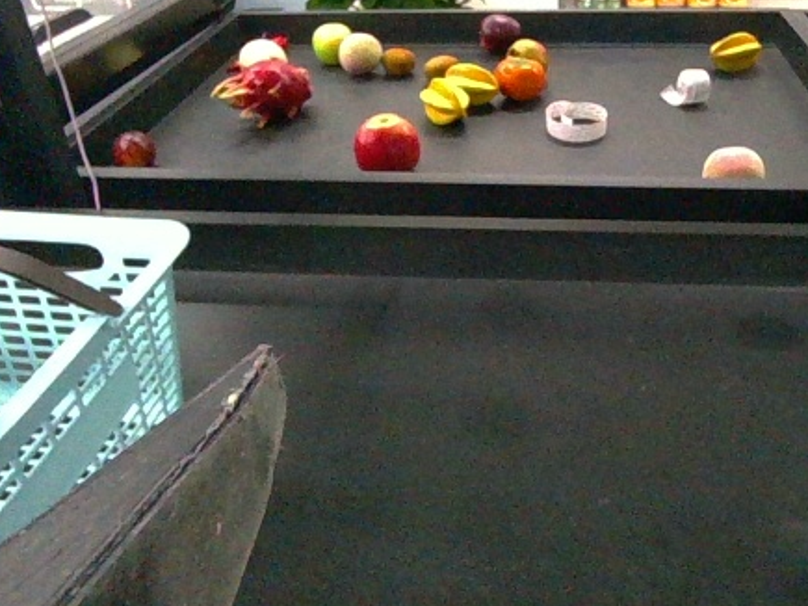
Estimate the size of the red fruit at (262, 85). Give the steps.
Physical size ≈ 11.4 cm
Endpoints: (241, 71), (300, 110)
Size in pixels = √((300 - 241)² + (110 - 71)²) = 71 px
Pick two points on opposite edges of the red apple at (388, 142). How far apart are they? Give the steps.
Physical size ≈ 8.8 cm
Endpoints: (355, 142), (418, 142)
Size in pixels = 418 - 355 = 63 px
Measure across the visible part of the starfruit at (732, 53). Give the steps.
Physical size ≈ 8.5 cm
Endpoints: (713, 62), (759, 43)
Size in pixels = √((759 - 713)² + (62 - 43)²) = 50 px
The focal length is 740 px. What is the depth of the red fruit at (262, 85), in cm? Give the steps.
Distance = focal length · physical size / size in pixels = 740 · 11.4 / 71 = 118.8 cm
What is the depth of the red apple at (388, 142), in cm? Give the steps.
Distance = focal length · physical size / size in pixels = 740 · 8.8 / 63 = 103.4 cm
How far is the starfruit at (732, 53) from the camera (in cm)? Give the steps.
Distance = focal length · physical size / size in pixels = 740 · 8.5 / 50 = 125.8 cm
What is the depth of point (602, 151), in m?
1.100
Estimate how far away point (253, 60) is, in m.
1.363
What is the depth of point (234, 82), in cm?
121.6
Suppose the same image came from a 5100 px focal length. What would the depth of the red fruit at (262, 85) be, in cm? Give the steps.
Distance = focal length · physical size / size in pixels = 5100 · 11.4 / 71 = 818.9 cm
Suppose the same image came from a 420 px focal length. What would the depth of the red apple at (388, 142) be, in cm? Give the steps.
Distance = focal length · physical size / size in pixels = 420 · 8.8 / 63 = 58.7 cm
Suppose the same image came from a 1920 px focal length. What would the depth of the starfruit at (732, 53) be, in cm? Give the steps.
Distance = focal length · physical size / size in pixels = 1920 · 8.5 / 50 = 326.4 cm
